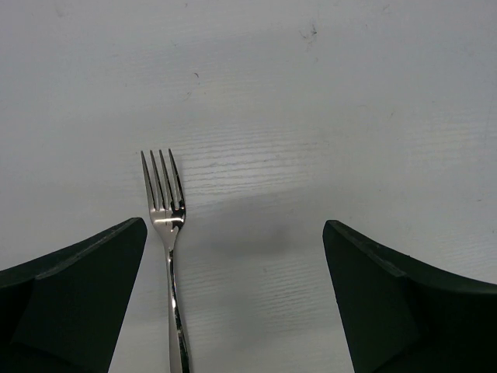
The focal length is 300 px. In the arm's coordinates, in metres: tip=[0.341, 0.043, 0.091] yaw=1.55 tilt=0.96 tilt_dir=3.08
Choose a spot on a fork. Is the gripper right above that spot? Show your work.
Fork: at (166, 207)
Going straight down, the gripper lands at: (233, 221)
Gap right in the image ≈ -0.048 m
Gap up in the image ≈ 0.010 m
Image right, in the arm's axes = (cos(yaw), sin(yaw)) = (cos(1.55), sin(1.55)) = (0.021, 1.000)
Image up, in the arm's axes = (-sin(yaw), cos(yaw)) = (-1.000, 0.021)
Move = gap right * image right + gap up * image up = -0.048 * (0.021, 1.000) + 0.010 * (-1.000, 0.021) = (-0.011, -0.048) m
Goal = tip + move = (0.341, 0.043) + (-0.011, -0.048) = (0.330, -0.005) m
Distance to move = sqrt((-0.011)^2 + (-0.048)^2) = 0.049 m
Lined up (within 0.02 m)? 0.049 >= 0.02, so no
